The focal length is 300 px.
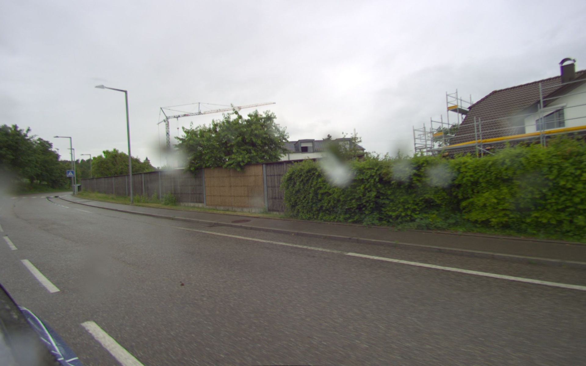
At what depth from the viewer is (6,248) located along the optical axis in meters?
7.92

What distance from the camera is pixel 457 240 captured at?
8461mm

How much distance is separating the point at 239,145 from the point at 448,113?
48.6ft

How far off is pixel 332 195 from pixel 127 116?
18069mm

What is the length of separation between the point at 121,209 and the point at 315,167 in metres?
14.8

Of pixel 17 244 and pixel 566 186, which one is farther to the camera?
pixel 17 244

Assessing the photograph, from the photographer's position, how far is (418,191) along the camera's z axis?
30.3 ft

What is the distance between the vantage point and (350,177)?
10.1 m

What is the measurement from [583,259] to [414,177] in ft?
13.3

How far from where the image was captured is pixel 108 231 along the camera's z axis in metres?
11.0

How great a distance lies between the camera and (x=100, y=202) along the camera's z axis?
1109 inches

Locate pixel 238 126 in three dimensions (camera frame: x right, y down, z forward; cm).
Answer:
(-291, -318, 1787)

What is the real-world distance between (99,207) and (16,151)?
45687 mm

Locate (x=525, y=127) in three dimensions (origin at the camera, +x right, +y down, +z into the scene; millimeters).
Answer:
(12151, -2732, 15637)

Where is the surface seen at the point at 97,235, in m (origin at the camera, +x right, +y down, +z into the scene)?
(-6.26, 1.73, 10.00)

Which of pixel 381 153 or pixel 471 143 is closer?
pixel 381 153

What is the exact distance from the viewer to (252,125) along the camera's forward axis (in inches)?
662

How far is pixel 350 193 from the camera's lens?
10.4 meters

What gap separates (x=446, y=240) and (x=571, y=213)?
2728mm

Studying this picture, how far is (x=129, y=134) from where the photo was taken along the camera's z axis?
22.1 m

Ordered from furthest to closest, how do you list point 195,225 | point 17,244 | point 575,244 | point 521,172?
point 195,225, point 17,244, point 521,172, point 575,244

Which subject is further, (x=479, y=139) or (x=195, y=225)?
(x=479, y=139)

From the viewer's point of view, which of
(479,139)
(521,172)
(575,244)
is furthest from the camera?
(479,139)
